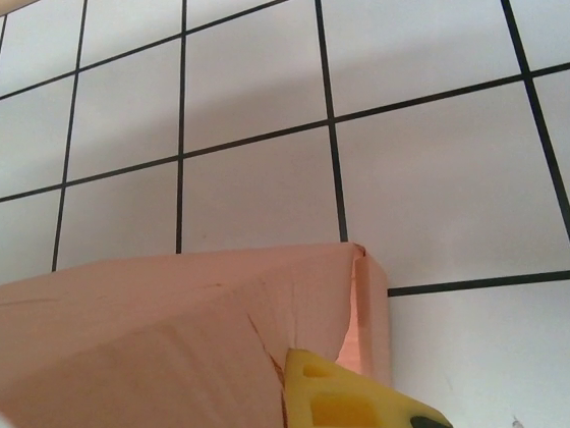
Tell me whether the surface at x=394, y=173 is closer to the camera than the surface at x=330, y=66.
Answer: Yes.
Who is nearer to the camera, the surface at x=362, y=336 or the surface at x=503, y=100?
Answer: The surface at x=362, y=336.
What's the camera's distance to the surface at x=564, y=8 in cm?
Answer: 21.0cm.
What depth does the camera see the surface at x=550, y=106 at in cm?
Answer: 19.7cm.
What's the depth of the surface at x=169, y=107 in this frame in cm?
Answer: 27.8cm.
